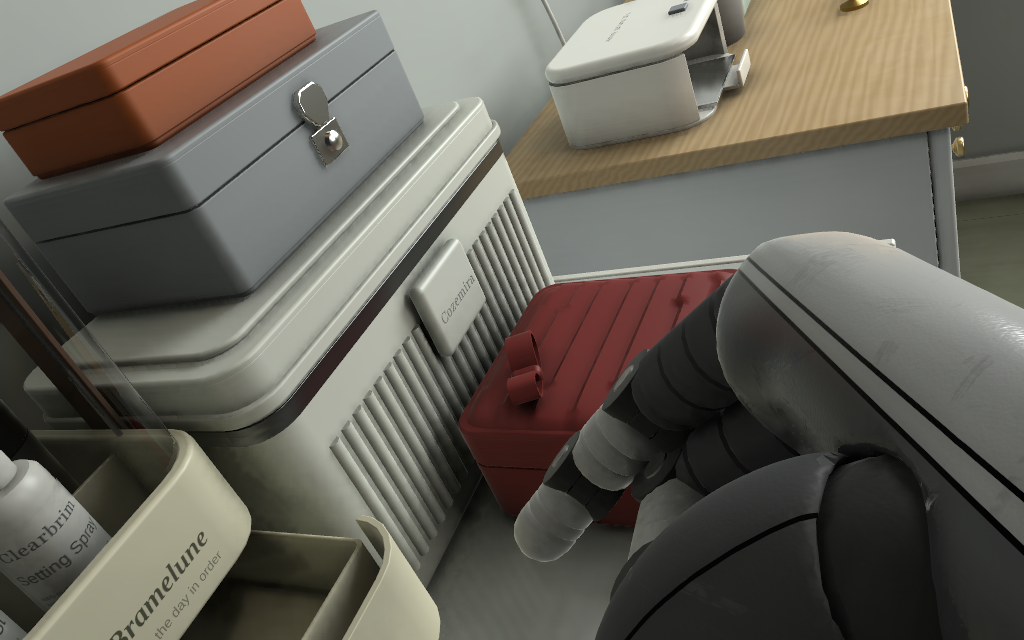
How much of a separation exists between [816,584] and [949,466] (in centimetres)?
2.1

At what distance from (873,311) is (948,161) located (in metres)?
0.643

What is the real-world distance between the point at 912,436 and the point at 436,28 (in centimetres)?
80.4

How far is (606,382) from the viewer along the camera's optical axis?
0.379 m

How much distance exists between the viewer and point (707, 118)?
2.524ft

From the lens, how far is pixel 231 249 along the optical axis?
1.123ft

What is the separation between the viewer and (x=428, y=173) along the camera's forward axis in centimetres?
43.4

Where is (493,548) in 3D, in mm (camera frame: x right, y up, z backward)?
(-10, -121, -413)

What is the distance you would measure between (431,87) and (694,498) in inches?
26.67

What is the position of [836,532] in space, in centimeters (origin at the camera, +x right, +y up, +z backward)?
(4.0, -2.6, -9.5)

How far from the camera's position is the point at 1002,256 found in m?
1.595

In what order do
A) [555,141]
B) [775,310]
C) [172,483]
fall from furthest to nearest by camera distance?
[555,141], [172,483], [775,310]

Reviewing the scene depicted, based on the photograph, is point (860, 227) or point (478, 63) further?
point (478, 63)

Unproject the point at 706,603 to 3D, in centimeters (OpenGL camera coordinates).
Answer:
(2.5, -3.7, -10.1)

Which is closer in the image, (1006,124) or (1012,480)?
(1012,480)

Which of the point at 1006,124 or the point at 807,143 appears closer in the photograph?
the point at 807,143

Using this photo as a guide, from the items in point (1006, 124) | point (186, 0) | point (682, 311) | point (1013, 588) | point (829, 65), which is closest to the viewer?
point (1013, 588)

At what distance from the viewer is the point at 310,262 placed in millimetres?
365

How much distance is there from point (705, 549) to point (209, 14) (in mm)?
356

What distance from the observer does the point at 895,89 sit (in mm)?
679

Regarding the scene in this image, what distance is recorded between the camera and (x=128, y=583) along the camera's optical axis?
0.882 ft

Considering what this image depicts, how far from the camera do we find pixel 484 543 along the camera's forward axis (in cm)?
41.9

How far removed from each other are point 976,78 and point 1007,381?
6.154 feet
